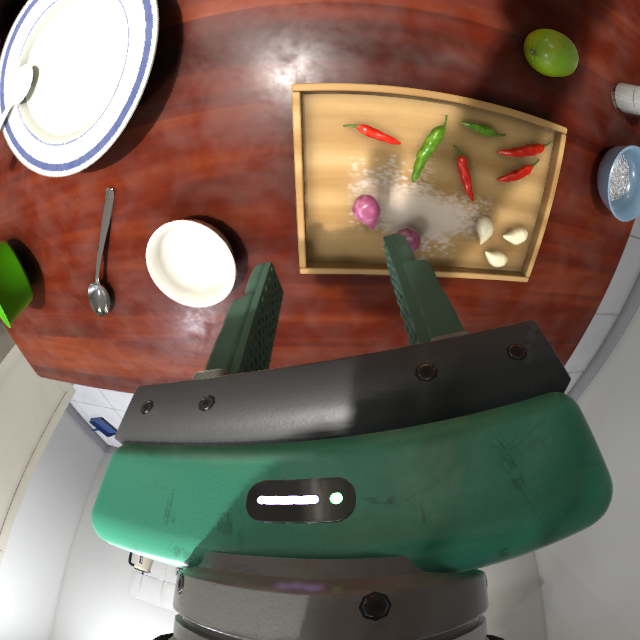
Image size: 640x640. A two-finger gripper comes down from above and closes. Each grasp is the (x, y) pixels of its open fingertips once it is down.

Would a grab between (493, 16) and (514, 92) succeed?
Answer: No

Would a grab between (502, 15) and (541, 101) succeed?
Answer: No

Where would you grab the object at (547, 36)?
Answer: [[531, 20], [554, 87]]

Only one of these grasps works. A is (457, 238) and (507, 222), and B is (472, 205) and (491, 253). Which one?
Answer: A

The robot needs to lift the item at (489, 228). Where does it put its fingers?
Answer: [[466, 230], [498, 225]]

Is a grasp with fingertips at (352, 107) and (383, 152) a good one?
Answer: No

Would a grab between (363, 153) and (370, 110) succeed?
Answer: Yes

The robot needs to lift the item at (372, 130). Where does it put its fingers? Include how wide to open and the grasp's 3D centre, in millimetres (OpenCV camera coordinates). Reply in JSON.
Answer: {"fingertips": [[356, 153], [380, 107]], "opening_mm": 48, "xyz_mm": [41, -161, 221]}

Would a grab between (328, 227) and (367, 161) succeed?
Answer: No

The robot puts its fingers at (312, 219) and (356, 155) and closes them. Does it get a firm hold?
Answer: No

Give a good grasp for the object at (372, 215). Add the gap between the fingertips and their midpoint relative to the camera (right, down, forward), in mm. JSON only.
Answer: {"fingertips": [[351, 225], [385, 191]], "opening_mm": 47, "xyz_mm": [44, -102, 264]}

